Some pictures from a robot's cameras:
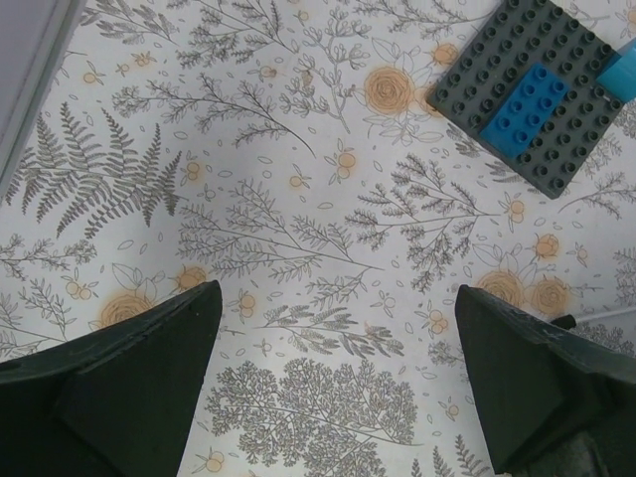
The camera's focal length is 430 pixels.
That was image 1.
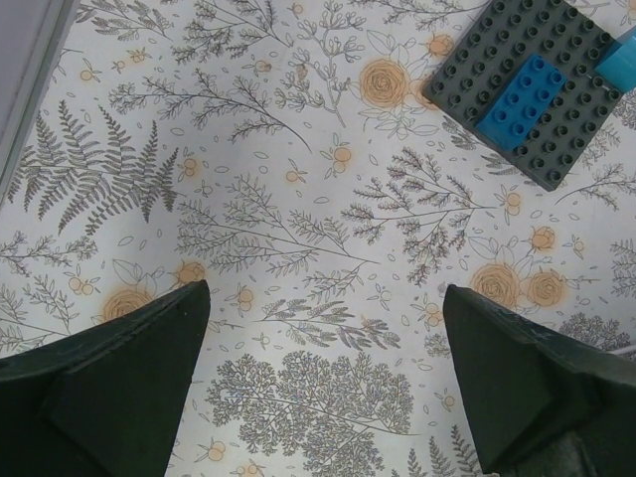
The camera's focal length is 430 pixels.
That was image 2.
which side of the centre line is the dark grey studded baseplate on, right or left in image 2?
right
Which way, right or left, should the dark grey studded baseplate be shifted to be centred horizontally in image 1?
left
